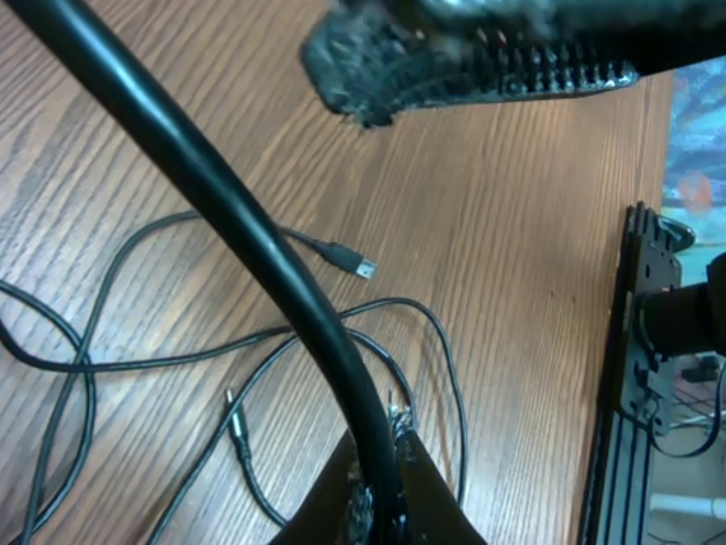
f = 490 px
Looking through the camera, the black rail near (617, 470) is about 0.412 m away.
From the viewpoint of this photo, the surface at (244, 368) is 0.313 m away.
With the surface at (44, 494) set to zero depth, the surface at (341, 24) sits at -0.155 m.
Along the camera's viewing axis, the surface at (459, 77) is 0.102 m out.
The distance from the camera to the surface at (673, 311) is 0.427 m.
